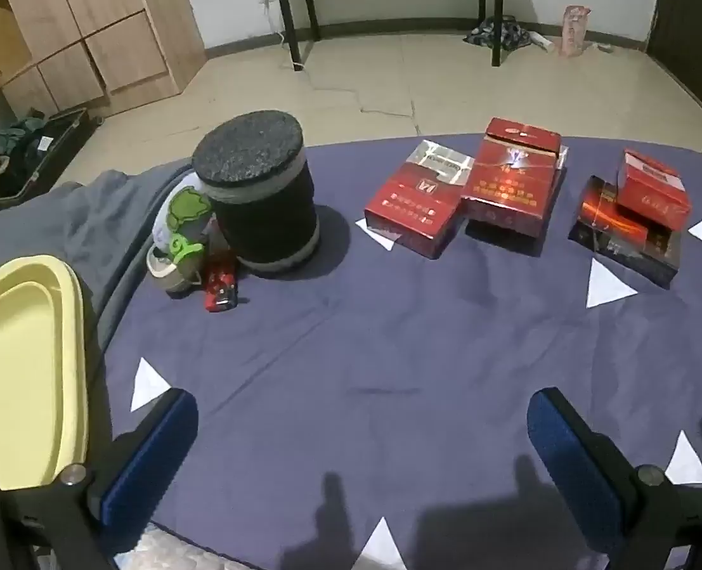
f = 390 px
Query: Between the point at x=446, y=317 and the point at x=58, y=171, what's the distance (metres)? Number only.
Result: 1.858
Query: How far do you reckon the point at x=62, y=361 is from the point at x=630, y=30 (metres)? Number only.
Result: 2.736
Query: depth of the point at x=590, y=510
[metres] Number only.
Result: 0.062
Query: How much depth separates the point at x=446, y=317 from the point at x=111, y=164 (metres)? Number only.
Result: 1.095
